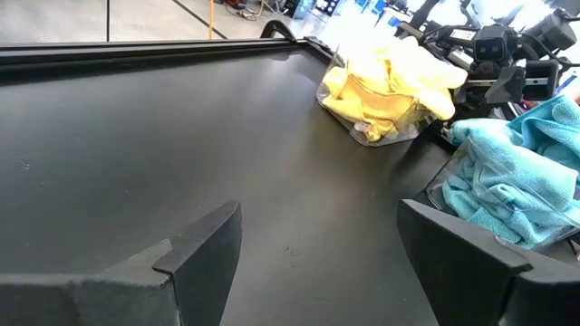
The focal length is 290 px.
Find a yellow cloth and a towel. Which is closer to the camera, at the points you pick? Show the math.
Yellow cloth: pixel (393, 77), depth ≈ 43.8 cm
Towel: pixel (510, 186), depth ≈ 37.5 cm
Compare the depths: 37.5 < 43.8
Closer: towel
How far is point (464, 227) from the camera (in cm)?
7.8
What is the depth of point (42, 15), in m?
1.76
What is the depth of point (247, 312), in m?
0.21
